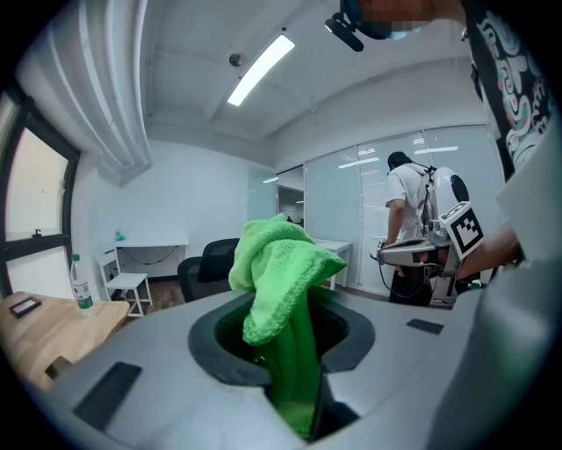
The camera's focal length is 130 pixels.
Input: Give me the range from the camera to the cloth located at x=281, y=290.
Output: That's 0.08 m.
Input: In this picture, how far from the camera is point x=363, y=215?
Output: 2.01 m from the camera.
Input: Which has the larger distance to the camera, point x=272, y=201 or point x=349, y=163?
Output: Point x=272, y=201 is the more distant one.
Input: Need depth of point x=368, y=241 from the camera.
Output: Roughly 1.93 m.
Input: Can you tell how far point x=227, y=148 is from the camera?
Output: I'd estimate 2.85 m.
Input: Q: distance between point x=227, y=148 and the cloth located at x=281, y=290?
Output: roughly 3.54 m
Input: Is it more than 2 m from the camera to point x=289, y=129?
Output: Yes
Input: From the camera, how far is point x=316, y=124?
Output: It's roughly 2.65 m from the lens.
